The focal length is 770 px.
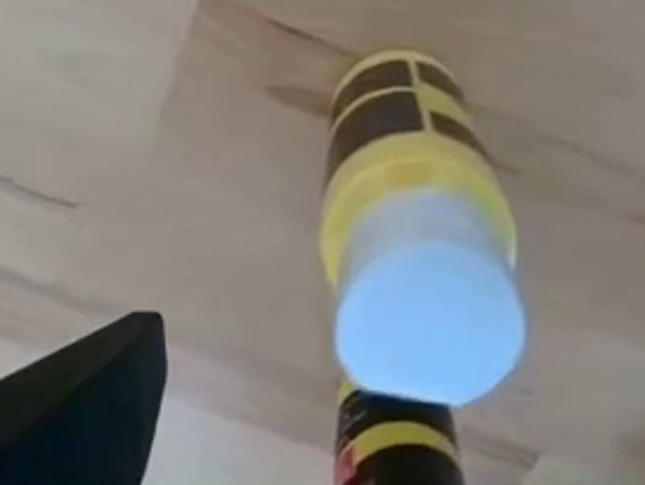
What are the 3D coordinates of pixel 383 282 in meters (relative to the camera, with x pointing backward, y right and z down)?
(-0.104, 0.008, 0.005)

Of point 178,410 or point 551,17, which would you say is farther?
point 178,410

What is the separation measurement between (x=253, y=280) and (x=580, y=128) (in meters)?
0.097

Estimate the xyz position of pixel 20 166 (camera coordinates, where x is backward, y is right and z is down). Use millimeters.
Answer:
(-205, -80, -20)

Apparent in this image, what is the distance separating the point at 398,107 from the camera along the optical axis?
0.472 feet

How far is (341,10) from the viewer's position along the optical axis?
7.16 inches

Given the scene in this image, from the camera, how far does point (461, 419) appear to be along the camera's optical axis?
238mm

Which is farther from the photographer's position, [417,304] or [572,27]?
[572,27]

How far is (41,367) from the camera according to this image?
0.087m

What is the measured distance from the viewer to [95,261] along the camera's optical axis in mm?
217

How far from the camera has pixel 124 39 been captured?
188 millimetres

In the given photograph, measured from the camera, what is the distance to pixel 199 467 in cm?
25.2

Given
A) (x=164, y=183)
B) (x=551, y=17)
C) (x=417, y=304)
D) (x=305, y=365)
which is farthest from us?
(x=305, y=365)

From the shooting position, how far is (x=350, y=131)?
14.5cm

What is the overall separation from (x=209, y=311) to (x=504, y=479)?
111mm

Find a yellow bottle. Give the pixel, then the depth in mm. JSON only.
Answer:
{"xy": [421, 235], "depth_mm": 106}

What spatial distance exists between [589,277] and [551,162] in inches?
1.48

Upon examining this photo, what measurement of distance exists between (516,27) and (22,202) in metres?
0.137
